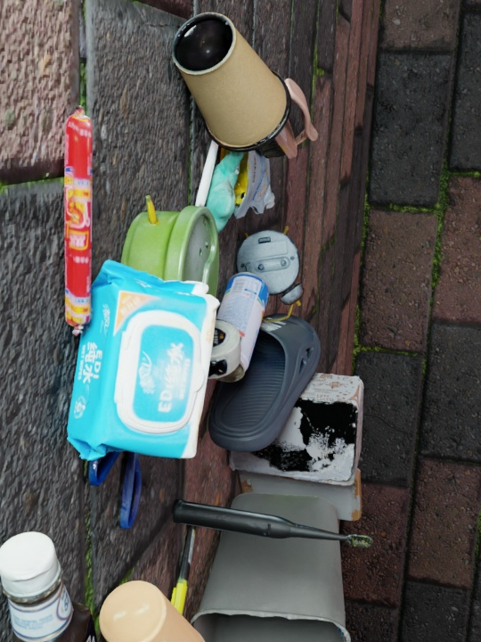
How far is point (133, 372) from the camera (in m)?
0.562
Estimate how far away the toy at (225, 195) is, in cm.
86.9
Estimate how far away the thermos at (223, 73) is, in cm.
78.0
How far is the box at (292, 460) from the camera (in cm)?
113.8
